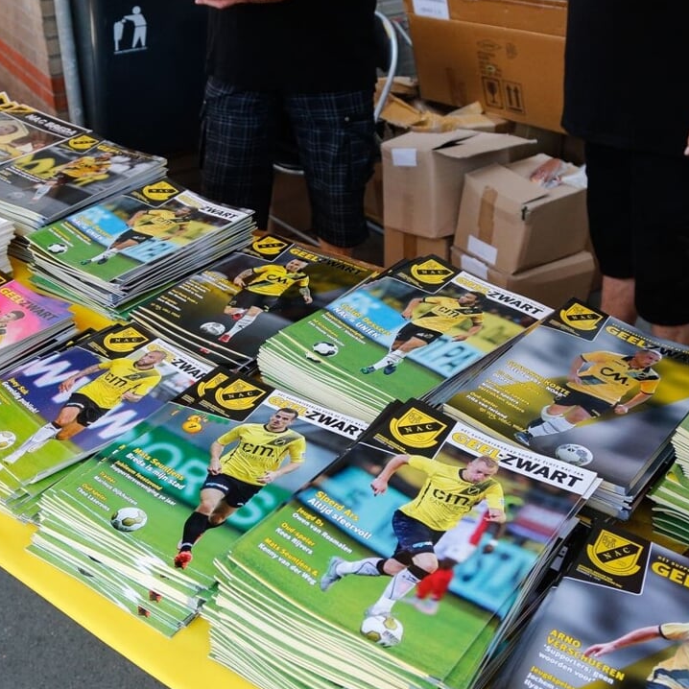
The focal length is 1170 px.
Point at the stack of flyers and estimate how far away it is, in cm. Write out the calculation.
Position in the image: (187, 491)
Endpoints: (68, 572), (320, 406)
Apparent span = sqrt((320 - 68)**2 + (572 - 406)**2) = 302 px
Real span ~ 35.5 cm
Depth = focal length * real span / apparent span = 1170 * 35.5 / 302 = 137.5 cm
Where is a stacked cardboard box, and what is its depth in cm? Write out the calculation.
Position in the image: (527, 228)
Endpoints: (483, 167), (578, 297)
Apparent span = sqrt((578 - 483)**2 + (297 - 167)**2) = 161 px
Real span ~ 37.5 cm
Depth = focal length * real span / apparent span = 1170 * 37.5 / 161 = 272.5 cm
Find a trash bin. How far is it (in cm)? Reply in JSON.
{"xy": [139, 39], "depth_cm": 292.2}
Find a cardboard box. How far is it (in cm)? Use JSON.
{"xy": [492, 40], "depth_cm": 304.7}
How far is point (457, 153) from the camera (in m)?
2.766
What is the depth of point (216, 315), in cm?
170.5
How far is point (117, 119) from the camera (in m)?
3.023
